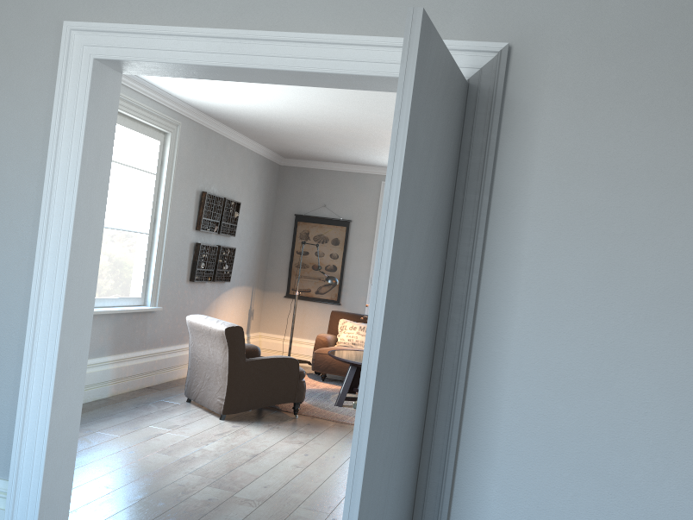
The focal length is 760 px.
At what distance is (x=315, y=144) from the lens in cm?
882

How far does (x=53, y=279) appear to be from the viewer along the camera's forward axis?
3.00 meters

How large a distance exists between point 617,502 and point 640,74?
141 cm

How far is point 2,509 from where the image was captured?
9.82ft

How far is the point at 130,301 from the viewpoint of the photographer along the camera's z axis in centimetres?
693

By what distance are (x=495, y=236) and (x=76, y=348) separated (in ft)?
5.73

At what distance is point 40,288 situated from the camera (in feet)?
9.83

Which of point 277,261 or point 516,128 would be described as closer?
point 516,128

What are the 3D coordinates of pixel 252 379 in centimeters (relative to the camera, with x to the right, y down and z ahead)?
(-78, 99, 635)

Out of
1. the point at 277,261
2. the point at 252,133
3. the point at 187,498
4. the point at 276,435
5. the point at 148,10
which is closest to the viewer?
the point at 148,10

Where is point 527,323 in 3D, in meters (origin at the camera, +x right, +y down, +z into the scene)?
(0.61, 0.22, 2.60)

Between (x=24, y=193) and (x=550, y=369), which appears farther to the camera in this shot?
(x=24, y=193)

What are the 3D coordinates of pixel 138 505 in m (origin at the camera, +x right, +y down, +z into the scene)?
(-1.09, 1.29, 3.96)

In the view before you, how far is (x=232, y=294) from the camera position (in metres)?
9.26

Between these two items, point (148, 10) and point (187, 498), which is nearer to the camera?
point (148, 10)

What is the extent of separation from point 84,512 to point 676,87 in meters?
3.24

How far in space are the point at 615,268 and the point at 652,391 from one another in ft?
1.37

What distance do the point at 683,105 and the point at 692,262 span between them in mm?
511

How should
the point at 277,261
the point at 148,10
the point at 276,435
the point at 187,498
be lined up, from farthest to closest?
the point at 277,261 > the point at 276,435 > the point at 187,498 > the point at 148,10

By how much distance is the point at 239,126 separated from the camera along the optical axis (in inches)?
324

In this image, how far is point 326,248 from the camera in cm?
1019

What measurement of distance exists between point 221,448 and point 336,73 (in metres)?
3.36

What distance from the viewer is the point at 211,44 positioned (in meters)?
2.88
